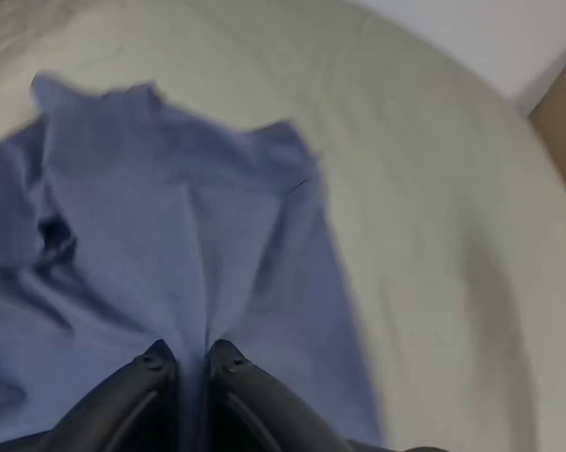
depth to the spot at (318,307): 21.9 cm
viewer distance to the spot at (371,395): 20.2 cm
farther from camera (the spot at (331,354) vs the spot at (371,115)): The spot at (371,115)
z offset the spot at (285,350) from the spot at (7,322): 6.6 cm
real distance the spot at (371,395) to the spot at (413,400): 4.3 cm
